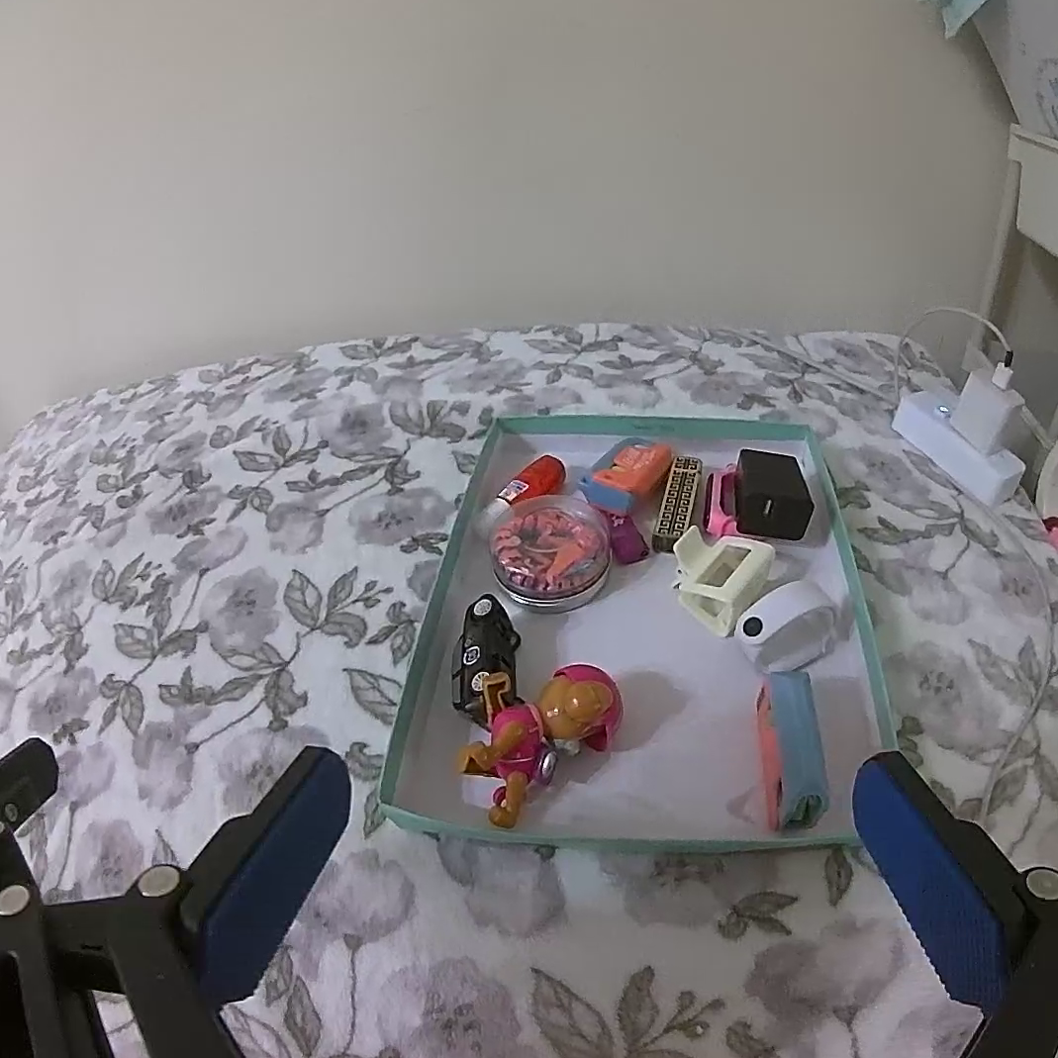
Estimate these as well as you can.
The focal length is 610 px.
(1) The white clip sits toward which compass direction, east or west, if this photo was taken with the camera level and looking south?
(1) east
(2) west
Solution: 2
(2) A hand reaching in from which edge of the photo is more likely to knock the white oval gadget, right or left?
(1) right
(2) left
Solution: 1
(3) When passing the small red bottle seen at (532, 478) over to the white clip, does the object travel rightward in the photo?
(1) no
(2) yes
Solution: 2
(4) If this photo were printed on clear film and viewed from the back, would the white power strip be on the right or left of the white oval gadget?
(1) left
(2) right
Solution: 1
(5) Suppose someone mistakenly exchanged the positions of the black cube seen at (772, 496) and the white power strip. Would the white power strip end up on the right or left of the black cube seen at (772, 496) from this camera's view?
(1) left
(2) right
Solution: 1
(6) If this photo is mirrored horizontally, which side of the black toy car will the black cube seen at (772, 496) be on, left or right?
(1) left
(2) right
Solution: 1
